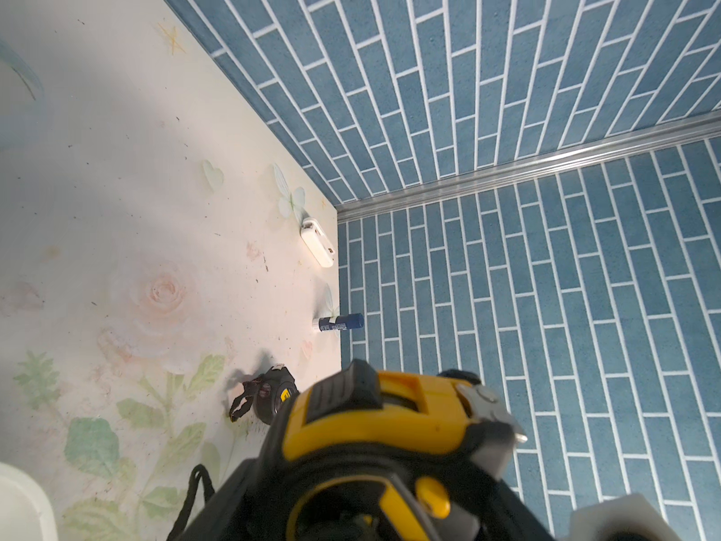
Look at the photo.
Q1. What's the 3D distance the spot at x=316, y=227 to the spot at x=714, y=141? [centimeters] Round it. Format: JSON
A1. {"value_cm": 76}

Q2. Tell me the distance from the camera to the spot at x=296, y=447. [centimeters] Round it. Format: JSON
A2. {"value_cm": 7}

Q3. Along the viewing direction, how far away is the spot at x=89, y=288? [centimeters] Round it. Format: JSON
A3. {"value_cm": 23}

Q4. How far off is the spot at x=468, y=281 from the spot at x=296, y=447? [centimeters] Round it. Format: JSON
A4. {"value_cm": 64}

Q5. Please report the distance between the lens and the spot at x=468, y=281. [centimeters] Round it. Format: JSON
A5. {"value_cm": 65}

